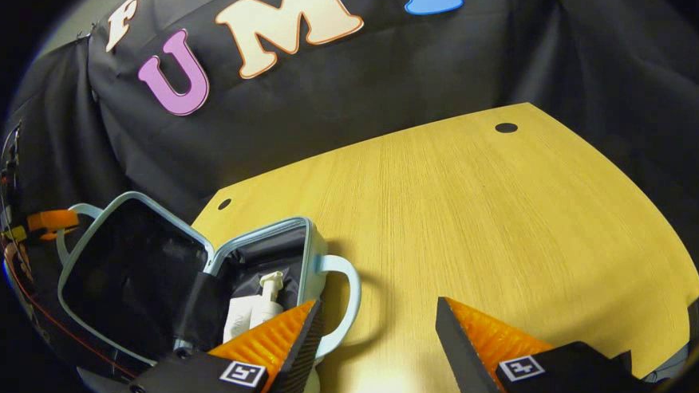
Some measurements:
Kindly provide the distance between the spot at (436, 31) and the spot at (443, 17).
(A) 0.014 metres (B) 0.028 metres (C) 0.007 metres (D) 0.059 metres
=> (D)
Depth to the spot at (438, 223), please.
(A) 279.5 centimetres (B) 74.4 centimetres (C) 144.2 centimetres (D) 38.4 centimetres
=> (D)
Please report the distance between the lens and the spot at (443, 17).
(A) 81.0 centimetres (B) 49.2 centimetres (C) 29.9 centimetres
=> (B)
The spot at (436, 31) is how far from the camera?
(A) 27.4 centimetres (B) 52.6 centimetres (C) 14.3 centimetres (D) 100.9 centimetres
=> (B)
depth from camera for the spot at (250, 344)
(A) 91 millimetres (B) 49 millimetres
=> (A)
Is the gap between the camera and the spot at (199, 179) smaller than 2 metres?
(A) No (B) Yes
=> (B)
